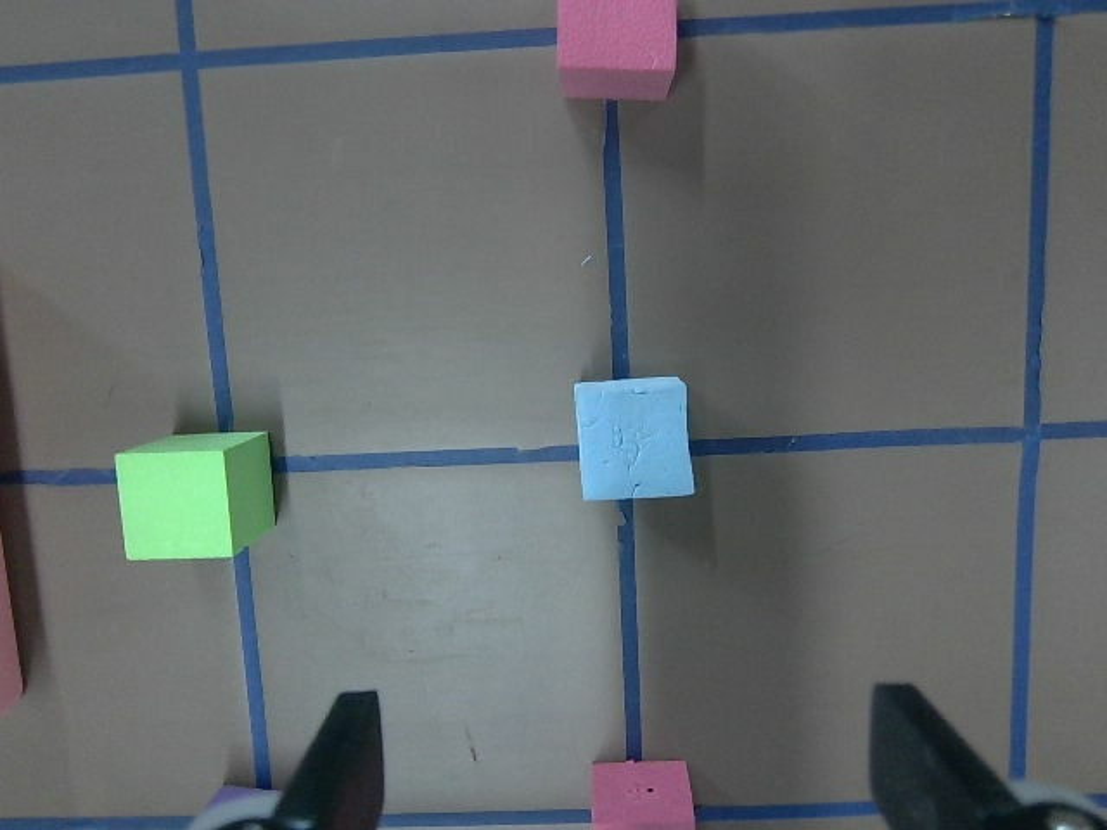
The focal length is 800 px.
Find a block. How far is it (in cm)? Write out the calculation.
Position in the image: (194, 491)
Edge pixels: (191, 434), (200, 557)
Size in pixels = sqrt((200 - 191)**2 + (557 - 434)**2) = 123 px
True size ~ 7.2 cm
Distance = focal length * true size / size in pixels = 800 * 7.2 / 123 = 46.8 cm
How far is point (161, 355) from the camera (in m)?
0.483
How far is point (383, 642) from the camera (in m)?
0.504
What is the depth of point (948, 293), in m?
0.462
